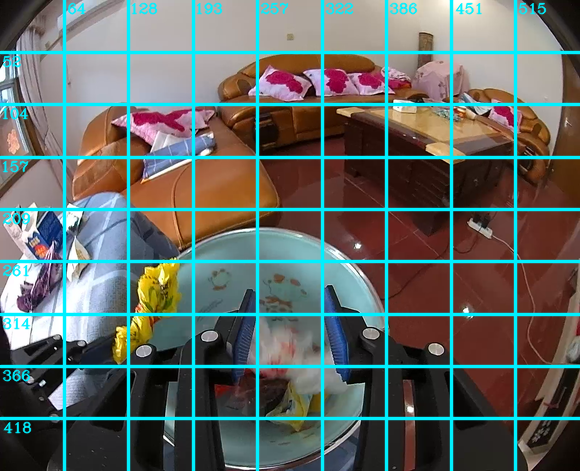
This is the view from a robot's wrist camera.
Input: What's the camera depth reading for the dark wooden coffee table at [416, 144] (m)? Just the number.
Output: 0.783
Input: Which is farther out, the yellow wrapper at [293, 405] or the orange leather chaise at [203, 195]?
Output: orange leather chaise
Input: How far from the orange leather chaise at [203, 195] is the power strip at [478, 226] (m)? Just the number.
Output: 1.373
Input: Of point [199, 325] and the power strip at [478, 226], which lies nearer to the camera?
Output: point [199, 325]
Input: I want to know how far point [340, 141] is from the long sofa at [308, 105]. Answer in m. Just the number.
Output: 0.445
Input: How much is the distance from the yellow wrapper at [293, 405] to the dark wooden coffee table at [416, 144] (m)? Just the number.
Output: 0.993
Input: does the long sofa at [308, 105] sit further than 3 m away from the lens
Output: No
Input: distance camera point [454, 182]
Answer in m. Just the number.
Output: 0.764
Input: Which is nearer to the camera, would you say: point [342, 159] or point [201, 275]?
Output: point [201, 275]
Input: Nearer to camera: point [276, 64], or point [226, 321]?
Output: point [226, 321]
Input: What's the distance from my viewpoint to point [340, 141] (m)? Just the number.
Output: 1.840
